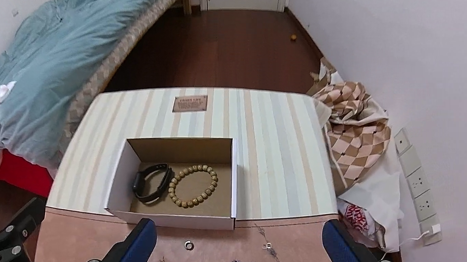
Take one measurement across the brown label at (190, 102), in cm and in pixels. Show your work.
Real span ≈ 7.5 cm
Opposite edges: (173, 104), (207, 102)
Span in the image = √((207 - 173)² + (104 - 102)²) = 34 px
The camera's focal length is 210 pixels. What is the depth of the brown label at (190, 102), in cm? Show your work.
Depth = focal length × real span / span in the image = 210 × 7.5 / 34 = 46.3 cm
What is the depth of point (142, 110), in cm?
42.9
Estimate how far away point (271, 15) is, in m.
1.828
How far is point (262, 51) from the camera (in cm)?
137.9
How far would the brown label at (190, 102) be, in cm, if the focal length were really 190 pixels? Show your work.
Depth = focal length × real span / span in the image = 190 × 7.5 / 34 = 41.9 cm
